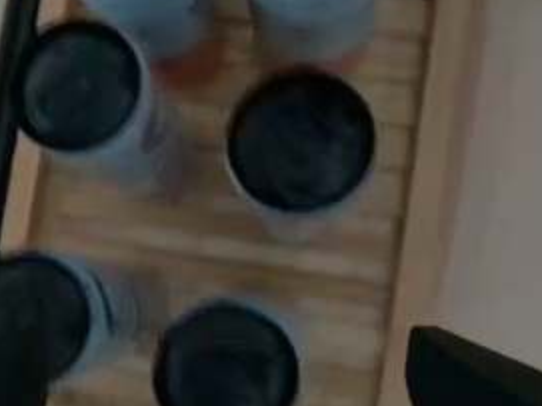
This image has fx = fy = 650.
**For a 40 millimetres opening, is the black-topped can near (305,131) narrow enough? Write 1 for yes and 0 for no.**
0

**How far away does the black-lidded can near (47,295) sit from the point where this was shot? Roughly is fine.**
~250 millimetres

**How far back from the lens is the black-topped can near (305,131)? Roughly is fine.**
~238 millimetres

